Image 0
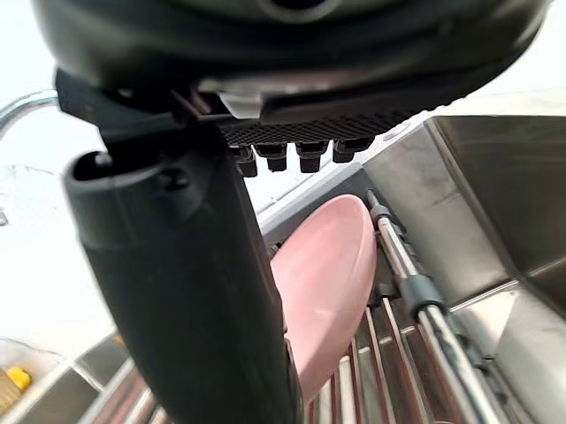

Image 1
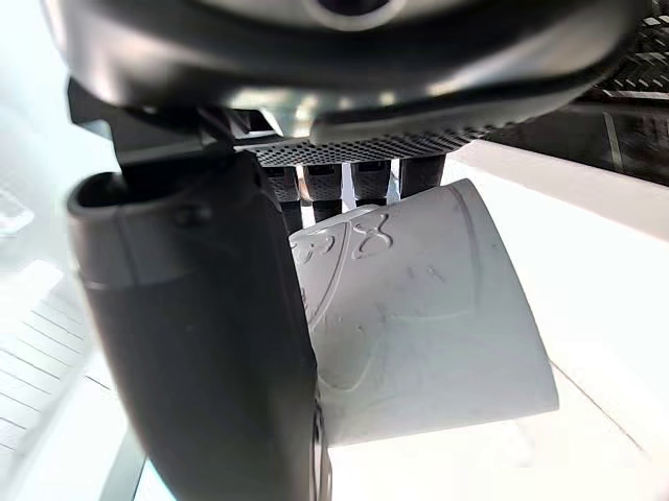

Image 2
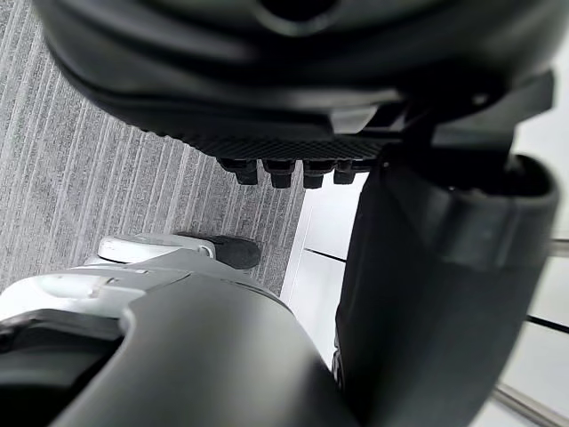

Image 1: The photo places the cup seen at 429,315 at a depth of 3.4in.
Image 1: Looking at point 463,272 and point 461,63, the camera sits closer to point 461,63.
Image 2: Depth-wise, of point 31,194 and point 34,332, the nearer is point 34,332.
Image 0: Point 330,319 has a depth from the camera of 5.1in.
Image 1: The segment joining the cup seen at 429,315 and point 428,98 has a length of 2.2in.
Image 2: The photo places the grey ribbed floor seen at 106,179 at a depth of 20.9in.
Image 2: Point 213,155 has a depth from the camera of 3.5in.
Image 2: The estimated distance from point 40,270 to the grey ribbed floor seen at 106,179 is 8.6in.
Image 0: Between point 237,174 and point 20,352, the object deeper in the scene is point 20,352.
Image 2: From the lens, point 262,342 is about 2.8in away.
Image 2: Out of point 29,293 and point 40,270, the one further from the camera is point 40,270.
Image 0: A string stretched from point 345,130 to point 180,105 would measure 1.9in.
